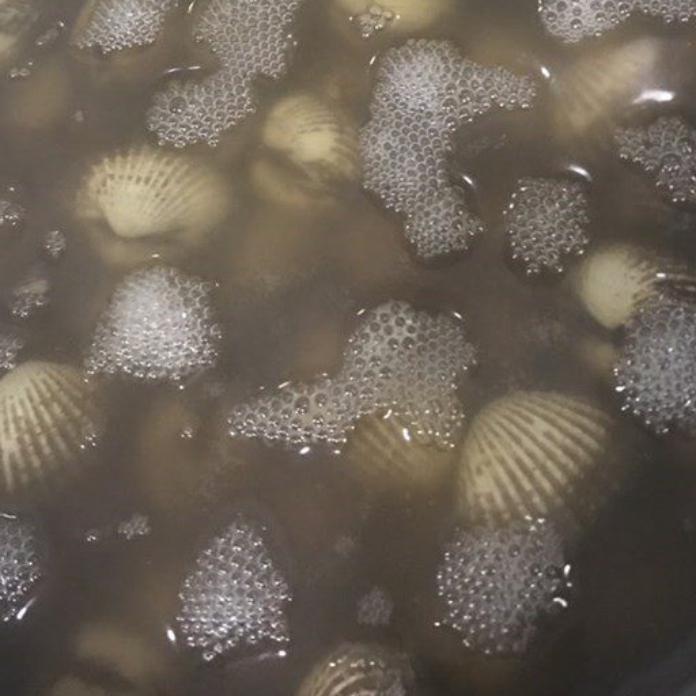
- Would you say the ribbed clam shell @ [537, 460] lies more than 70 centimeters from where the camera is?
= nope
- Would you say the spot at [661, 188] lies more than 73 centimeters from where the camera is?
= nope
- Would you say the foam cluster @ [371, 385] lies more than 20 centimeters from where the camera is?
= yep
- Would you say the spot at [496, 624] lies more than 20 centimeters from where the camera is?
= yep
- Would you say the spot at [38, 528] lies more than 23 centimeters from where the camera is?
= yep
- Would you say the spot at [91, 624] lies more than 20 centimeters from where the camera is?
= yep
